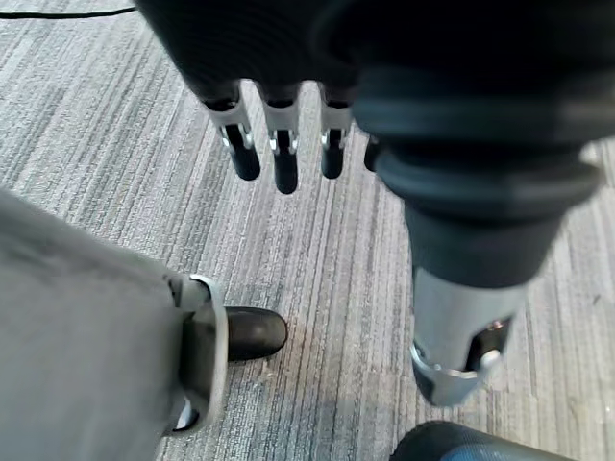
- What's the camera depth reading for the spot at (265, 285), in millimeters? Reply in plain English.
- It's 412 mm away.
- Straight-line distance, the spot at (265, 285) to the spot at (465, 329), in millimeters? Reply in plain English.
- It's about 365 mm.
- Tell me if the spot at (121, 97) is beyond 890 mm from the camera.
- no
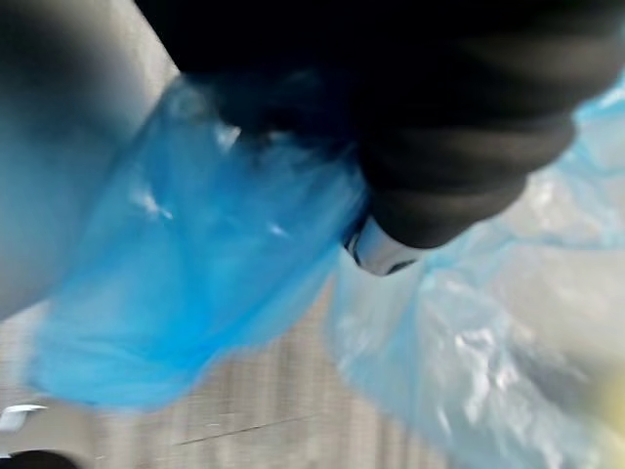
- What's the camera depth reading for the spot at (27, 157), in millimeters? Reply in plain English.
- It's 104 mm away.
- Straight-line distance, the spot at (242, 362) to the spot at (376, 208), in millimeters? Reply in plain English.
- It's about 603 mm.
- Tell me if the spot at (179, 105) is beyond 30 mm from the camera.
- yes
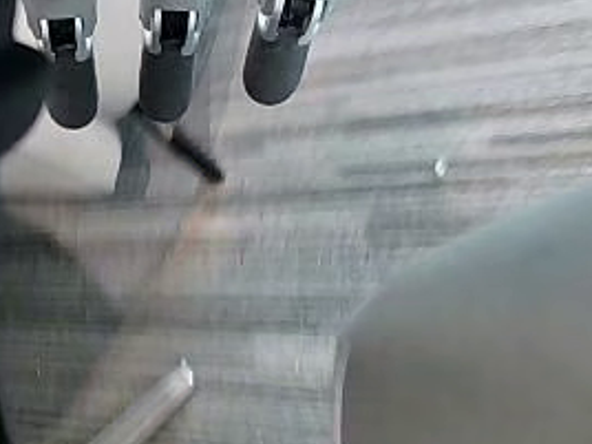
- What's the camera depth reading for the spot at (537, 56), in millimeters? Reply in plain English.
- It's 602 mm away.
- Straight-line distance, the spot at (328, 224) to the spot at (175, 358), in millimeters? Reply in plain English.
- It's about 192 mm.
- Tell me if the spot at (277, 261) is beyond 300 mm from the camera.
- yes
